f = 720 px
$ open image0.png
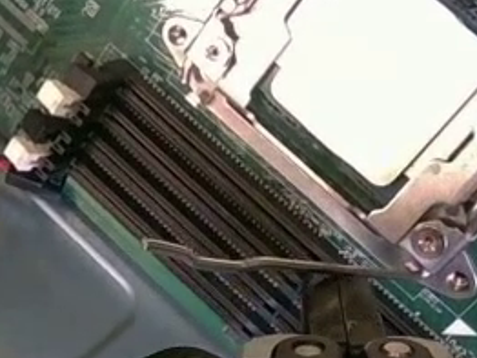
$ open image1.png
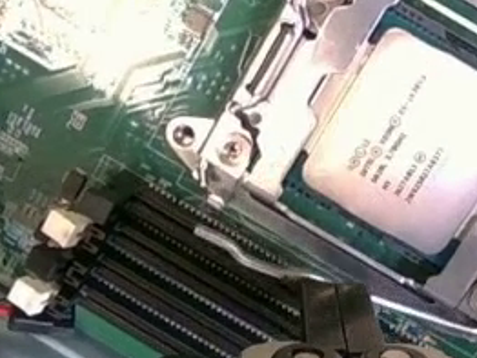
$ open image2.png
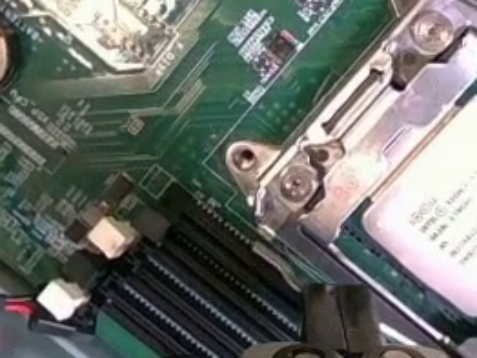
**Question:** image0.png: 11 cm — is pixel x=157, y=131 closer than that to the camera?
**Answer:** nope

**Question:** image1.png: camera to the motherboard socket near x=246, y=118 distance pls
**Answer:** around 17 cm

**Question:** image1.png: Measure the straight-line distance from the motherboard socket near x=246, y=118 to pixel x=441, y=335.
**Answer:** around 7 cm

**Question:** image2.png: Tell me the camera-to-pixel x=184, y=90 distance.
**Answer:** around 17 cm

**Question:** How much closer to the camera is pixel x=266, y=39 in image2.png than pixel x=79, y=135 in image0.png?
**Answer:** 4 cm

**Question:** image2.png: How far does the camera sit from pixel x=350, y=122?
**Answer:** around 16 cm

